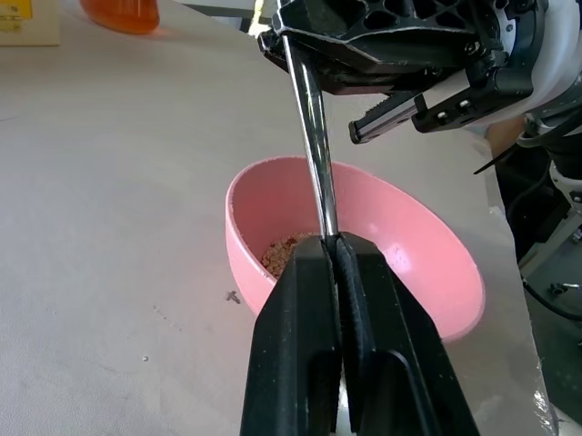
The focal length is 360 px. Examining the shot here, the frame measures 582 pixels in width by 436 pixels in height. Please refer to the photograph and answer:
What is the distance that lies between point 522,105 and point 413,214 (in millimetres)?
99

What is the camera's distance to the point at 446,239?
0.695ft

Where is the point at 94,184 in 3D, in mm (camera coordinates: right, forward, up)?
(-126, 226, 22)

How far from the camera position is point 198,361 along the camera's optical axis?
159 millimetres

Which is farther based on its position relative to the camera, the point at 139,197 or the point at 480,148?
the point at 480,148

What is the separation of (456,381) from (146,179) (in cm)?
23.4

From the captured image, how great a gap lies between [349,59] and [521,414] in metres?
0.211

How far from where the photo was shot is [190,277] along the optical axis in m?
0.195

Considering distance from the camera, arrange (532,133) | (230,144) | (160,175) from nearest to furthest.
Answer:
(532,133) < (160,175) < (230,144)

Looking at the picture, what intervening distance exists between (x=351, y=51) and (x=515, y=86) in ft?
0.232

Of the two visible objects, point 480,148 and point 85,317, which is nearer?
point 85,317

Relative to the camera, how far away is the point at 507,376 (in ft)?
0.697

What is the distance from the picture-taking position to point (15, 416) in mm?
122

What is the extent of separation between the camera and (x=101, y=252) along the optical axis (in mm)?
188

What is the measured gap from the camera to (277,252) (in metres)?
0.220

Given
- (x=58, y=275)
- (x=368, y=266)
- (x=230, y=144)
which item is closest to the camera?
(x=368, y=266)

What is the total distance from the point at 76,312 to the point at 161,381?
0.051 metres

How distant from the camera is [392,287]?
2.74 inches

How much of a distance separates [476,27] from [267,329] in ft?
0.379

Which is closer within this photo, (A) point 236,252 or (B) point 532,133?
(A) point 236,252

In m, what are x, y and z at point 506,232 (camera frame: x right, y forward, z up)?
(0.220, 0.363, -0.015)

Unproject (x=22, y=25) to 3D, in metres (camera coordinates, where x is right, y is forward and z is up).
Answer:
(-0.247, 0.324, 0.177)

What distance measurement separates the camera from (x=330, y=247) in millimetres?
89
